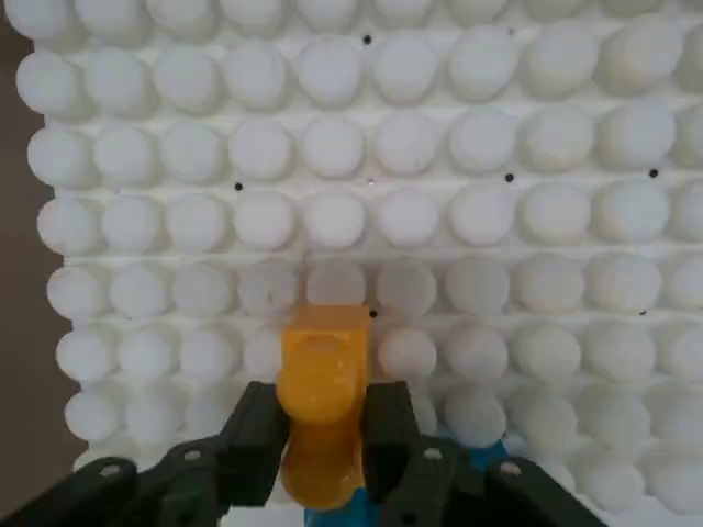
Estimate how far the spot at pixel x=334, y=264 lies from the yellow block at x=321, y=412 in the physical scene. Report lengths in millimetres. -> 82
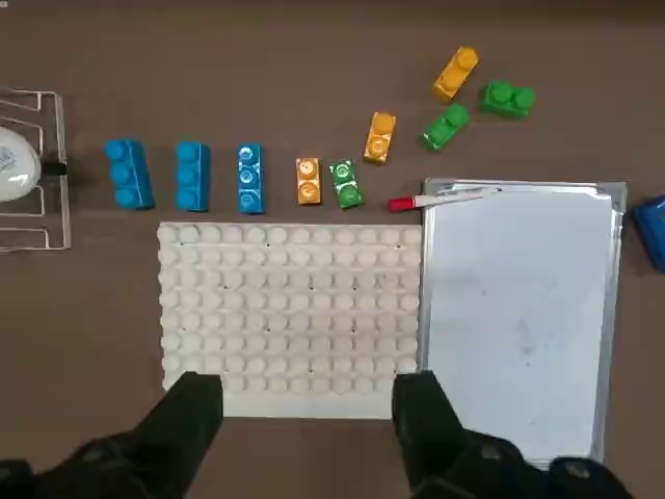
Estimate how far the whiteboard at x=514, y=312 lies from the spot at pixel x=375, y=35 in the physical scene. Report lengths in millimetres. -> 450
